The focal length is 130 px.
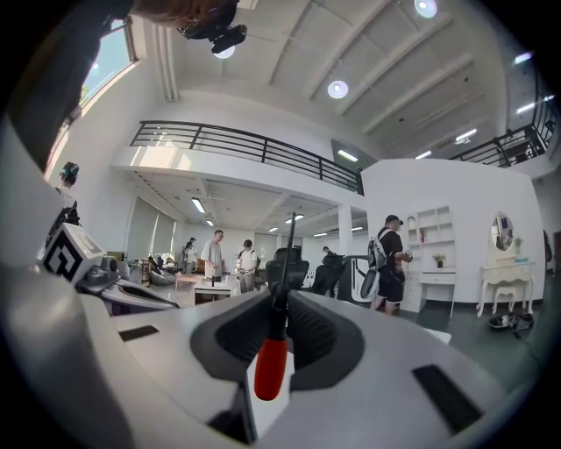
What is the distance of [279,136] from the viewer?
294.5 cm

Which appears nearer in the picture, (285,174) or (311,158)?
(285,174)

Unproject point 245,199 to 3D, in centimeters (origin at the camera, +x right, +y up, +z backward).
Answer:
(-99.5, 66.7, -348.2)

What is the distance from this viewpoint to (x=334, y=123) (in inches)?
148.47

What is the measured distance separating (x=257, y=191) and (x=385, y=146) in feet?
20.428

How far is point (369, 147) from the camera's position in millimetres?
4381

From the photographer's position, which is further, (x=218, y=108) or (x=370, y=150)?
(x=370, y=150)

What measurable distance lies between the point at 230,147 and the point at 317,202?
2505 mm

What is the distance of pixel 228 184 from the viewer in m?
2.726

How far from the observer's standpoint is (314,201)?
347.9cm

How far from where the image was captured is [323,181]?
285.6 centimetres

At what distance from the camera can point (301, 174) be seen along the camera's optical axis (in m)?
2.635

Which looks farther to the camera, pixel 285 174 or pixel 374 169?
pixel 374 169

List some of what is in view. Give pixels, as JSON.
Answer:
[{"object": "screwdriver", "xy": [271, 368]}]

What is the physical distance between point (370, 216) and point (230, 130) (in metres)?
3.993

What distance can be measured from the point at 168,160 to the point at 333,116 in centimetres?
515.9

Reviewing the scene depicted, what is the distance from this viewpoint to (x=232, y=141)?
7.871ft

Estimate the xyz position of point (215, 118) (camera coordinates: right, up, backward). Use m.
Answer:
(-1.543, 2.416, -2.355)
